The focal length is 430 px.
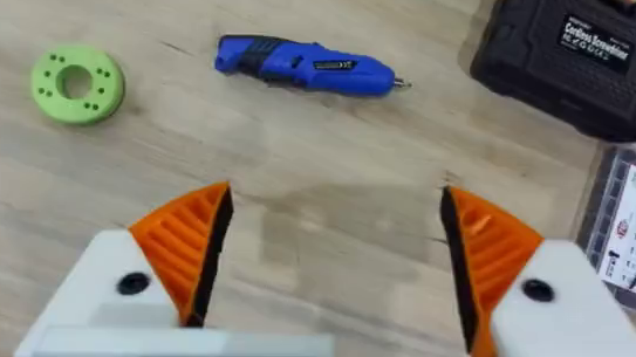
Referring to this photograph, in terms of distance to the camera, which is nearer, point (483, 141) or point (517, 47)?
point (517, 47)

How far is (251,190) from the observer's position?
0.50 m

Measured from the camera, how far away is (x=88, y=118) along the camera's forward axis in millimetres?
465

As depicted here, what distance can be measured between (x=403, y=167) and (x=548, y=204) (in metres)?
0.20

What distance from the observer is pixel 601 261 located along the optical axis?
51.4 cm

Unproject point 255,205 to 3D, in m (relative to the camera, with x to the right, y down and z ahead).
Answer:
(-0.072, 0.031, 0.502)

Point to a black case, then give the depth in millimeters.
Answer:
[579, 38], 493 millimeters

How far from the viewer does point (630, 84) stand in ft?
1.64

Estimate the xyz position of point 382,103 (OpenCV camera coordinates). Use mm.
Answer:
(79, -93, 526)

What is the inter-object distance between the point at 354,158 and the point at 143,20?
29.4 cm

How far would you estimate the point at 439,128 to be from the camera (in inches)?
20.97

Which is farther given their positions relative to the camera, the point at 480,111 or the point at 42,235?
the point at 480,111

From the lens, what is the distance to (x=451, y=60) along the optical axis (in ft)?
1.77

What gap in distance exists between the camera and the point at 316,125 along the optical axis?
515 mm

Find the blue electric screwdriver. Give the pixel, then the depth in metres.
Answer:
[301,66], 0.473 metres

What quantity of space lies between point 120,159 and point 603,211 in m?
0.58

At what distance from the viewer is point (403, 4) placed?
1.754 ft

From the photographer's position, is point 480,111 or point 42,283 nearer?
point 42,283

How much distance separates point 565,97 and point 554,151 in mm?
80
